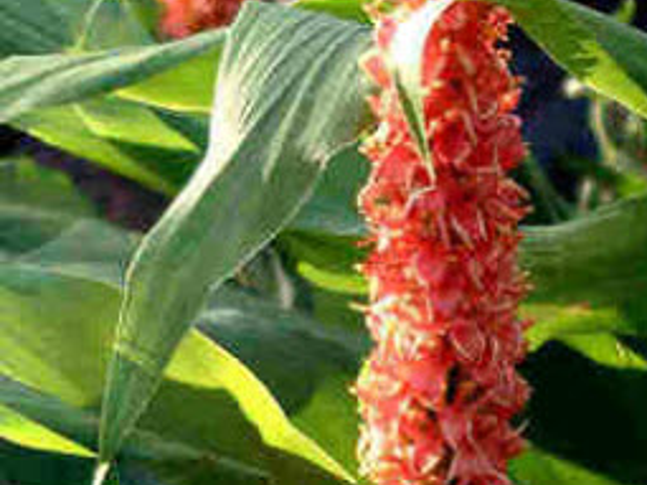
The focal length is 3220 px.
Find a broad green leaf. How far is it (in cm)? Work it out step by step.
Pixel: (234, 186)
Endpoints: (102, 455), (331, 19)
Span in pixels = sqrt((331 - 102)^2 + (455 - 19)^2) = 492 px
Physical span ≈ 16.8 cm
Depth = focal length * physical span / span in pixels = 3220 * 16.8 / 492 = 110.0 cm
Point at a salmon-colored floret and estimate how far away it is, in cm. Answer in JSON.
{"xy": [442, 232], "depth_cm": 112.9}
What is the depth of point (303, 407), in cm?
137.7
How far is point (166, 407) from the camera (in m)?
1.29
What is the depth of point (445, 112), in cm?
112.6
